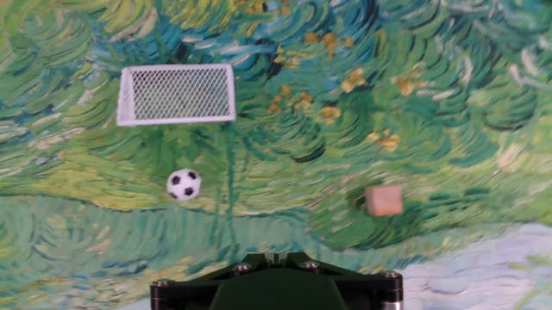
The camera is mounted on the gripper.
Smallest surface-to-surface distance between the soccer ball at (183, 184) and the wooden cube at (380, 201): 18.5cm
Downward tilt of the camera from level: 86 deg
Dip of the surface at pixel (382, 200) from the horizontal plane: 7 deg
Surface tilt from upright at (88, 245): 90 deg
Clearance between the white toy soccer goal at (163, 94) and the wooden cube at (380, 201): 16.8cm
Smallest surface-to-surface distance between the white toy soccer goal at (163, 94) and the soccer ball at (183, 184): 5.1cm
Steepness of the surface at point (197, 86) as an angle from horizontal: 16 deg
